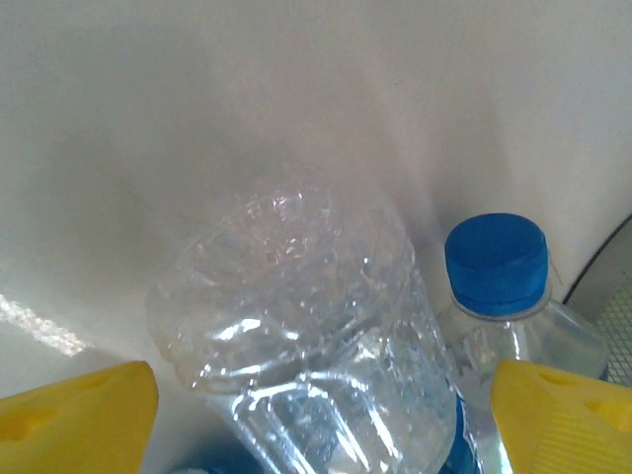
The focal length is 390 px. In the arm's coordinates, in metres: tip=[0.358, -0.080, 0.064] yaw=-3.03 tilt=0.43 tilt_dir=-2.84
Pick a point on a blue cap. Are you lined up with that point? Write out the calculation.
Blue cap: pixel (496, 262)
Spot straight below the gripper: (269, 297)
Offset right in the picture ≈ 0.061 m
Offset up in the picture ≈ 0.016 m
Picture right, in the arm's axes = (cos(yaw), sin(yaw)) = (cos(-3.03), sin(-3.03)) = (-0.994, -0.111)
Picture up, in the arm's axes = (-sin(yaw), cos(yaw)) = (0.111, -0.994)
Move = offset right * picture right + offset up * picture up = 0.061 * (-0.994, -0.111) + 0.016 * (0.111, -0.994) = (-0.059, -0.023) m
New position = tip + move = (0.358, -0.080) + (-0.059, -0.023) = (0.299, -0.103) m
Length of the move = sqrt((-0.059)^2 + (-0.023)^2) = 0.063 m
Lined up (within 0.02 m)? 0.063 >= 0.02, so no
